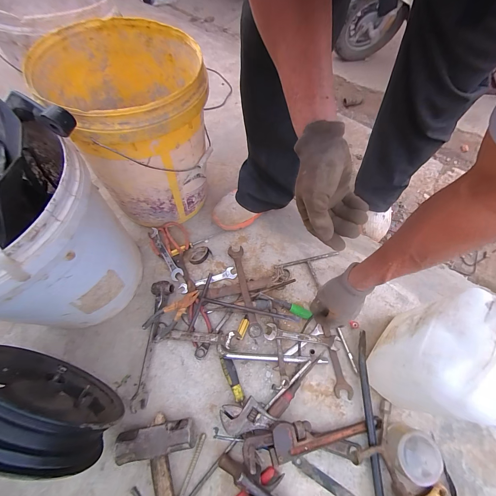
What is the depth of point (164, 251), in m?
0.67
